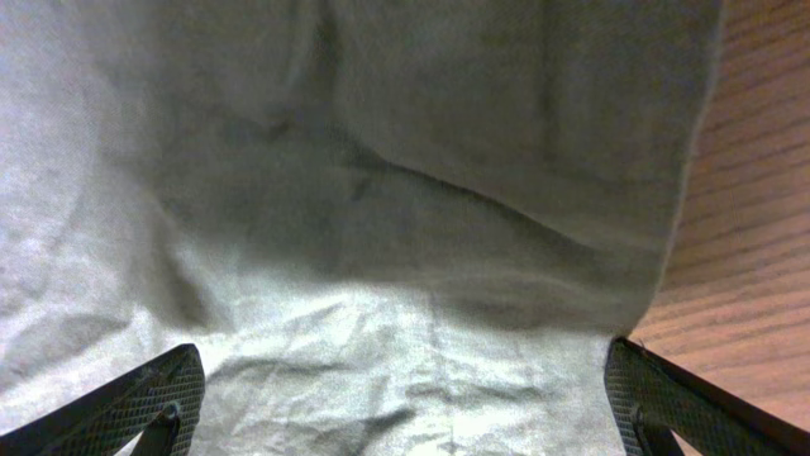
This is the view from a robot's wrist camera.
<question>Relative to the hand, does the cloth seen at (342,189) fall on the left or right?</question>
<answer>left</answer>
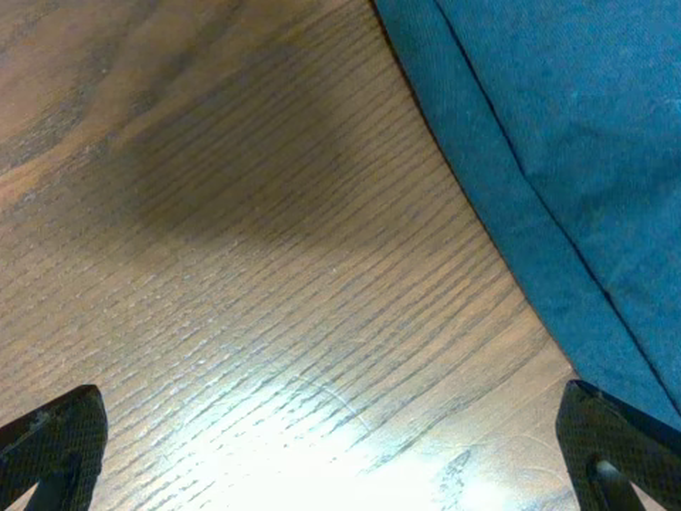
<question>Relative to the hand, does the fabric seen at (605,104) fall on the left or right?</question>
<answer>right</answer>
